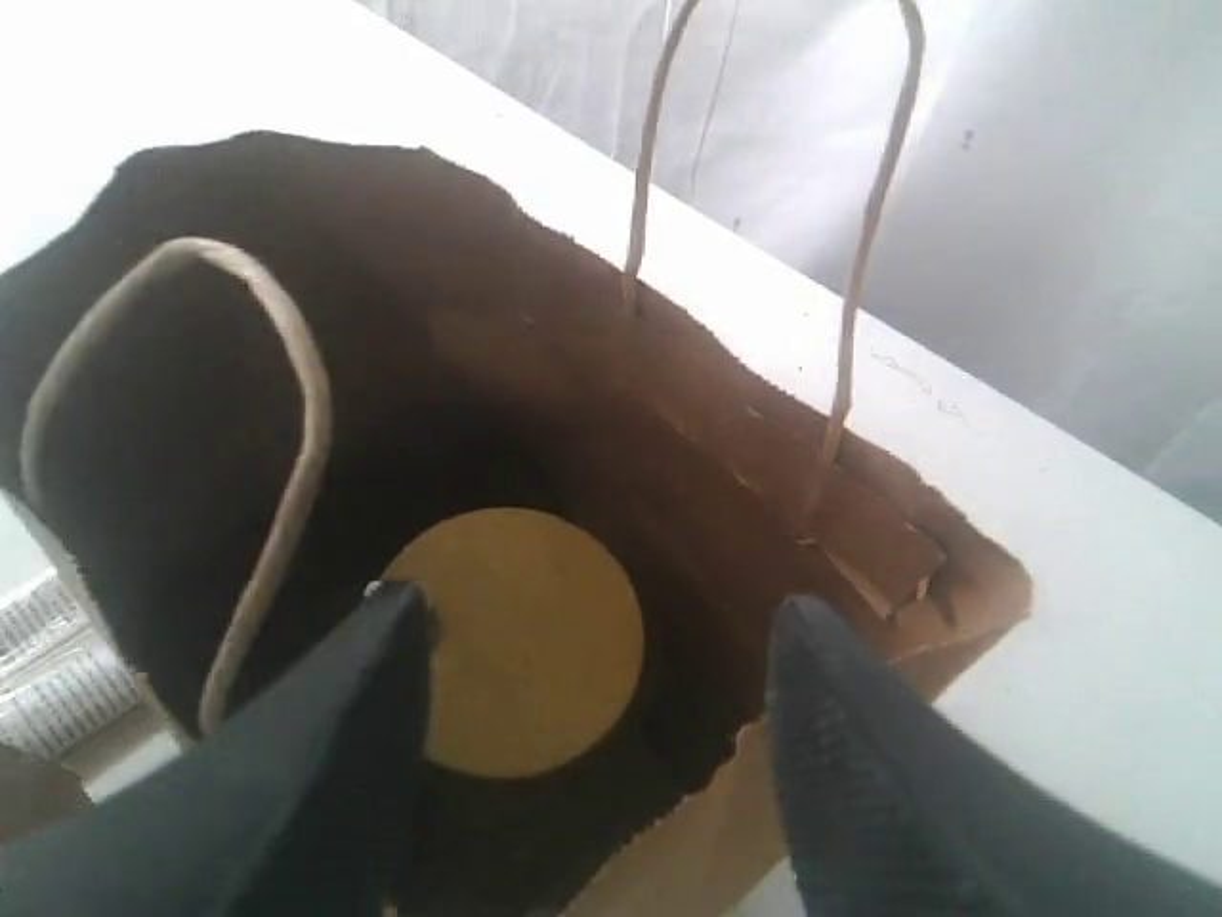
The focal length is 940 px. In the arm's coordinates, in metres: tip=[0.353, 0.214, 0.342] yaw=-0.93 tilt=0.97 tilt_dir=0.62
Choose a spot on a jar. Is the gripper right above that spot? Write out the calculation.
Jar: pixel (518, 642)
Going straight down, the gripper lands: below the picture
Error right in the picture ≈ -0.019 m
Error up in the picture ≈ 0.074 m
Picture right, in the arm's axes = (cos(yaw), sin(yaw)) = (cos(-0.93), sin(-0.93)) = (0.598, -0.802)
Picture up, in the arm's axes = (-sin(yaw), cos(yaw)) = (0.802, 0.598)
Move = error right × picture right + error up × picture up = -0.019 × (0.598, -0.802) + 0.074 × (0.802, 0.598) = (0.048, 0.059) m
Target = tip + move = (0.353, 0.214) + (0.048, 0.059) = (0.401, 0.273) m
Distance to move = √(0.048² + 0.059²) = 0.076 m
Lined up (within 0.02 m)? 0.076 ≥ 0.02, so no
